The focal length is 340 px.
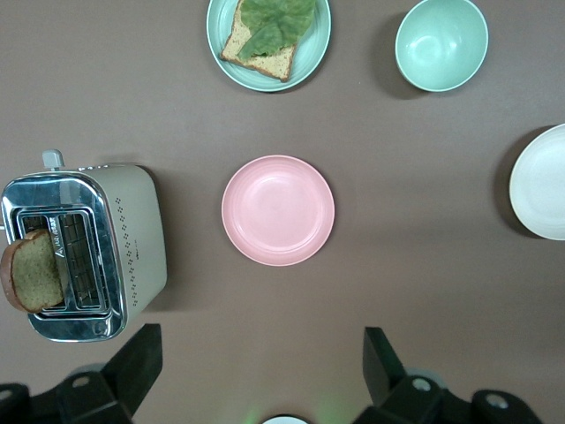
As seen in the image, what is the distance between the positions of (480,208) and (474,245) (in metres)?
0.067

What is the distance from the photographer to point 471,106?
1.865 ft

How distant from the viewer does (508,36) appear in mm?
545

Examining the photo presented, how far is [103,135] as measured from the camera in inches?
24.12

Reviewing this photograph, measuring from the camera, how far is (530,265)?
0.615m

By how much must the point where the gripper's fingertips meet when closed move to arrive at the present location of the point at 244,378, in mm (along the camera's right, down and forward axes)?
(-74, 269, 530)

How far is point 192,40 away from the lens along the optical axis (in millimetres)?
572

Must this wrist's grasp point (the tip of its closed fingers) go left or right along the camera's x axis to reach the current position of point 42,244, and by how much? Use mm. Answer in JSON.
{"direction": "left", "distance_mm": 324}

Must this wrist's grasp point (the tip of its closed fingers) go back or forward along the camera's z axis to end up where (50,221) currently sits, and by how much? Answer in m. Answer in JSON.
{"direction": "forward", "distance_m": 0.300}

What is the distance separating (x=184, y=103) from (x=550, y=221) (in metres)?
0.656

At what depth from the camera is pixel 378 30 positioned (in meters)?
0.554

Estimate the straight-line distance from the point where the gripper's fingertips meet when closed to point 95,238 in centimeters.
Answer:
39.3

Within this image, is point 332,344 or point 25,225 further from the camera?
point 332,344

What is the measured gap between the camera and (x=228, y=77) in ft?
1.908

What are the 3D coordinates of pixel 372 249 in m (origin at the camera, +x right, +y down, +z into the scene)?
(0.159, 0.062, 0.627)

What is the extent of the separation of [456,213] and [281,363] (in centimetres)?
44.0

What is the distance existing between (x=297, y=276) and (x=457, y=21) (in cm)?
49.5

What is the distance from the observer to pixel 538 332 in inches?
25.15

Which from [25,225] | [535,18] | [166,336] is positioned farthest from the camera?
[166,336]

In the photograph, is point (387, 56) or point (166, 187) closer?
point (387, 56)

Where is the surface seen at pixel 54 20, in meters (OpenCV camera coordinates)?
(-0.393, -0.332, 0.578)

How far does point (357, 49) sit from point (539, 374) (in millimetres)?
695

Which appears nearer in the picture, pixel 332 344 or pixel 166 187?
pixel 166 187

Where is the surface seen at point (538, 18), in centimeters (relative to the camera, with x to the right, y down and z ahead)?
(40.0, -31.2, 53.8)

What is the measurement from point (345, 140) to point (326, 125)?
4.1 cm

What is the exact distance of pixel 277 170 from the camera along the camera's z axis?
1.990ft

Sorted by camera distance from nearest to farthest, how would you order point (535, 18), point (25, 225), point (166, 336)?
point (25, 225)
point (535, 18)
point (166, 336)
